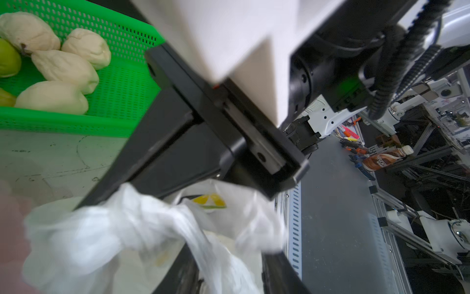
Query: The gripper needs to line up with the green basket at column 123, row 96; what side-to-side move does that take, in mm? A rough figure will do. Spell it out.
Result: left two hundred forty-five millimetres
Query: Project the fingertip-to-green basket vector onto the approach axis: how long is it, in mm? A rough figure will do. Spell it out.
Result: three hundred seventeen millimetres
